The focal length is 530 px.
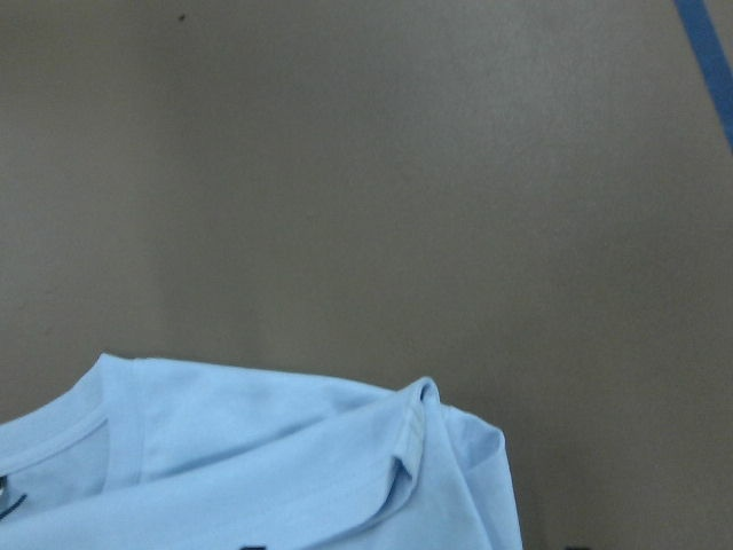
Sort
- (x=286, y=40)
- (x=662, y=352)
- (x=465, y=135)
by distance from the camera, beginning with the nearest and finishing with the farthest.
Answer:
(x=662, y=352) < (x=465, y=135) < (x=286, y=40)

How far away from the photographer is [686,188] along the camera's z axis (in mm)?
206

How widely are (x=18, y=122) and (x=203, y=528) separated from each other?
24.0 centimetres

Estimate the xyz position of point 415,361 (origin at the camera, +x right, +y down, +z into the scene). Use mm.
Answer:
(20, 38, 225)

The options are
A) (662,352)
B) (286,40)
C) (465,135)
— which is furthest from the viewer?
(286,40)

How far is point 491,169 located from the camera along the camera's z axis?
0.226m

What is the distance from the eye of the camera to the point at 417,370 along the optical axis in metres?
0.224

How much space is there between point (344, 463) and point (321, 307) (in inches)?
2.64

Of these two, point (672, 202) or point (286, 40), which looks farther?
point (286, 40)

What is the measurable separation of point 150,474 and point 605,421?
0.201m

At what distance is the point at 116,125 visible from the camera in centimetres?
27.8

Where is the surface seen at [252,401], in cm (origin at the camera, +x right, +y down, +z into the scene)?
(-5.2, 5.7, 23.7)

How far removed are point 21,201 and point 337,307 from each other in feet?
0.629

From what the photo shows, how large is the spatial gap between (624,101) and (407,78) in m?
0.092

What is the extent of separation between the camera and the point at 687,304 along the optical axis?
0.202m

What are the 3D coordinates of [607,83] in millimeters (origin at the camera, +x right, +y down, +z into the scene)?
(98, -78, 217)

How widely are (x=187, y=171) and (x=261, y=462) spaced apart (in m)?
0.144

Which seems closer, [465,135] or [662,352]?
[662,352]

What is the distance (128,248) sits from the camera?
0.268 m

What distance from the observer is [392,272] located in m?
0.232

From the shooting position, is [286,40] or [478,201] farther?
[286,40]

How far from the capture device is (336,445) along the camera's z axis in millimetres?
223

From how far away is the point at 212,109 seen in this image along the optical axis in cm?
26.4
